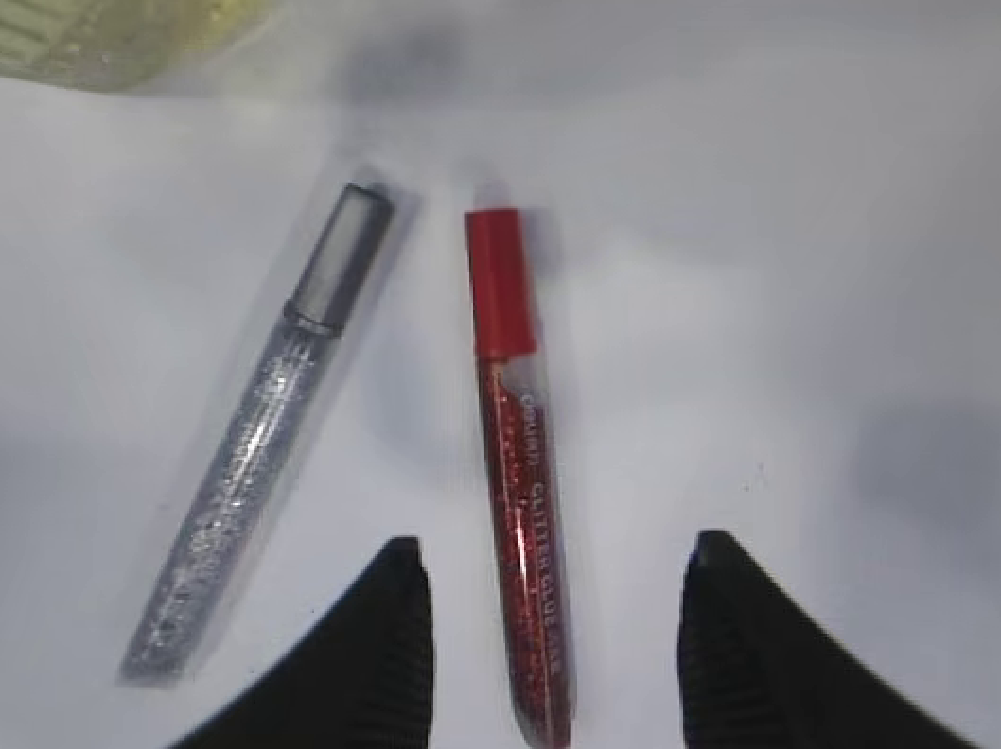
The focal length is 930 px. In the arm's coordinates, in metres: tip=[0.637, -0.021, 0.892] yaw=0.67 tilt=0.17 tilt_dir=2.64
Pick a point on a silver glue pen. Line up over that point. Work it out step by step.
Silver glue pen: at (263, 430)
Where the gripper would land: (571, 368)
Error right in the picture ≈ -0.067 m
Error up in the picture ≈ -0.012 m
Picture right, in the arm's axes = (cos(yaw), sin(yaw)) = (cos(0.67), sin(0.67)) = (0.784, 0.621)
Picture up, in the arm's axes = (-sin(yaw), cos(yaw)) = (-0.621, 0.784)
Move = error right × picture right + error up × picture up = -0.067 × (0.784, 0.621) + (-0.012) × (-0.621, 0.784) = (-0.045, -0.051) m
Goal = tip + move = (0.637, -0.021) + (-0.045, -0.051) = (0.592, -0.072) m
Distance to move = √((-0.045)² + (-0.051)²) = 0.068 m
Already lined up (within 0.02 m)? 0.068 ≥ 0.02, so no
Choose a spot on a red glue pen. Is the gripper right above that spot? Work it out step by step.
Red glue pen: at (521, 496)
Where the gripper would land: (571, 368)
Error right in the picture ≈ -0.010 m
Error up in the picture ≈ -0.025 m
Picture right, in the arm's axes = (cos(yaw), sin(yaw)) = (cos(0.67), sin(0.67)) = (0.784, 0.621)
Picture up, in the arm's axes = (-sin(yaw), cos(yaw)) = (-0.621, 0.784)
Move = error right × picture right + error up × picture up = -0.010 × (0.784, 0.621) + (-0.025) × (-0.621, 0.784) = (0.008, -0.026) m
Goal = tip + move = (0.637, -0.021) + (0.008, -0.026) = (0.645, -0.047) m
Distance to move = √(0.008² + (-0.026)²) = 0.027 m
Lined up (within 0.02 m)? 0.027 ≥ 0.02, so no
